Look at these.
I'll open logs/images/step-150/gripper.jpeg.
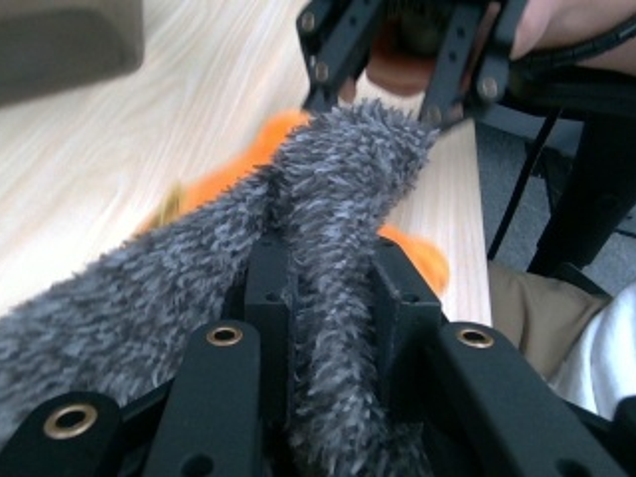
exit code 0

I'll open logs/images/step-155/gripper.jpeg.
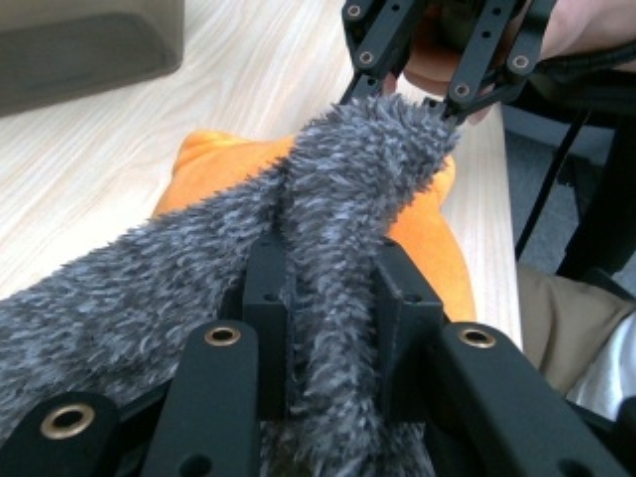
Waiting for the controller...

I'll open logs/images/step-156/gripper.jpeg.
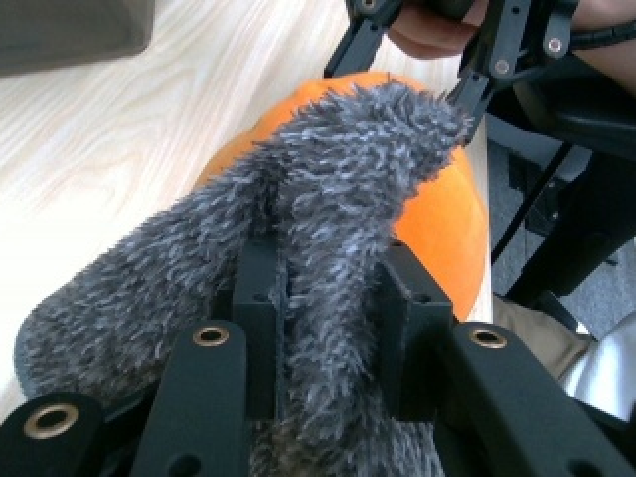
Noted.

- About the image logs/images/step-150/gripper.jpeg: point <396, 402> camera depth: 0.08 metres
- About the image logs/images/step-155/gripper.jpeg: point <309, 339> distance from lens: 0.08 metres
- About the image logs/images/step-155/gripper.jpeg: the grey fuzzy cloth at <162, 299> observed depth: 0.09 metres
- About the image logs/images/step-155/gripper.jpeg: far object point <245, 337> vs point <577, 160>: point <577, 160>
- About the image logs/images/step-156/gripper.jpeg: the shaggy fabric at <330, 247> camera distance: 0.09 metres
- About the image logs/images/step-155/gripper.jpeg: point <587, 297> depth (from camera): 0.39 metres
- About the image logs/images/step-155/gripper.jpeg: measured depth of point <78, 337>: 0.08 metres
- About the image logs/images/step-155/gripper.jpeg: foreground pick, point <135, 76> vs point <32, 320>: point <32, 320>
